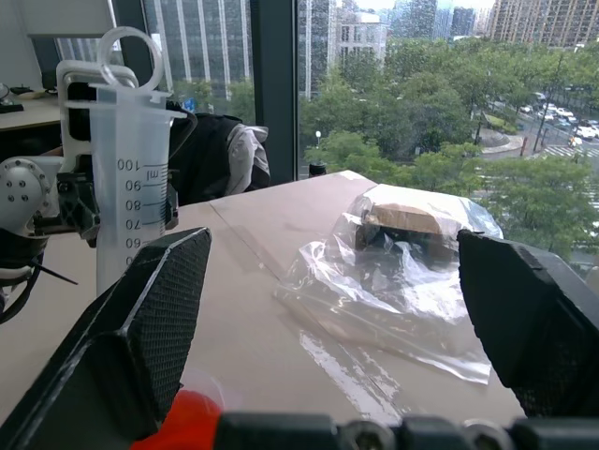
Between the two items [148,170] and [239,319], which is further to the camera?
[239,319]

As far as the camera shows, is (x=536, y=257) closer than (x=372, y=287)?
Yes

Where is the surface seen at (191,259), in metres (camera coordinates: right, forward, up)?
(-0.024, 0.088, -0.007)

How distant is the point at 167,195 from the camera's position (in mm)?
249

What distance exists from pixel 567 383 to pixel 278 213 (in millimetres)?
607

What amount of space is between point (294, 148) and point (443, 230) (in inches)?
28.20

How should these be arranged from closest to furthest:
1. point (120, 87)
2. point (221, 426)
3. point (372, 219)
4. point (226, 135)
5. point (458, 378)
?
1. point (221, 426)
2. point (120, 87)
3. point (458, 378)
4. point (372, 219)
5. point (226, 135)

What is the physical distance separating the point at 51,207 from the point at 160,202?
140 millimetres

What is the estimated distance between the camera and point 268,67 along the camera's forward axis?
998 millimetres

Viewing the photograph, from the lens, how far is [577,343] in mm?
62

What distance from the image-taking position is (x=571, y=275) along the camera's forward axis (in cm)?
7.2

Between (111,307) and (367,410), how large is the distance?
1.025 ft

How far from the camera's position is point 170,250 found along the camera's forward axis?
0.079 m

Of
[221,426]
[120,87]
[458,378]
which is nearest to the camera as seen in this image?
[221,426]

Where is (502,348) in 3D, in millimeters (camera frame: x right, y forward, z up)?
(45, 79, -26)

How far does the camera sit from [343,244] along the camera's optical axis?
49.0cm

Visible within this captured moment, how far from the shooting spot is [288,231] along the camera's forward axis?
0.596m

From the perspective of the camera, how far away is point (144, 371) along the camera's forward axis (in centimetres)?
6.4

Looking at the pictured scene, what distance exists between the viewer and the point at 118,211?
22.2 centimetres

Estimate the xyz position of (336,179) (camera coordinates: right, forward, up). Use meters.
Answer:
(0.097, 0.834, 0.108)

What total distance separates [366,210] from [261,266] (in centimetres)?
16.4

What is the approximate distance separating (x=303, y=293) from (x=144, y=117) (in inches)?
11.69

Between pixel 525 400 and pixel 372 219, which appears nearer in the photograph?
pixel 525 400
